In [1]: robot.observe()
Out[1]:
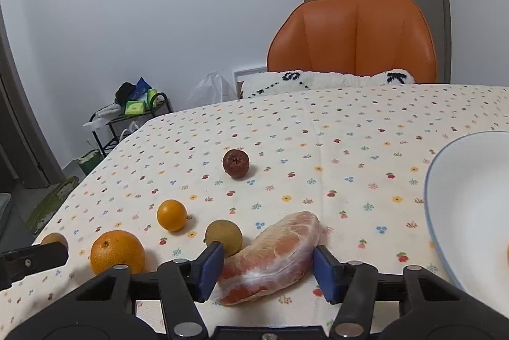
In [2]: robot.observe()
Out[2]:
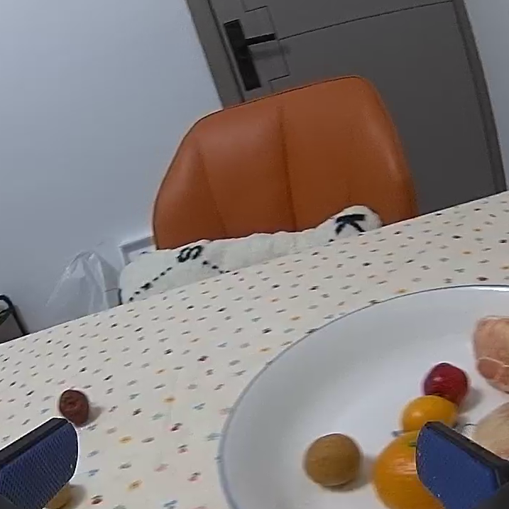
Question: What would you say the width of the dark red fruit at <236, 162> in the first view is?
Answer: Around 28 mm, I'd say.

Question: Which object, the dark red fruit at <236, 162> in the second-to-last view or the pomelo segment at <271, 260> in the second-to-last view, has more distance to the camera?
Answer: The dark red fruit, it's more distant.

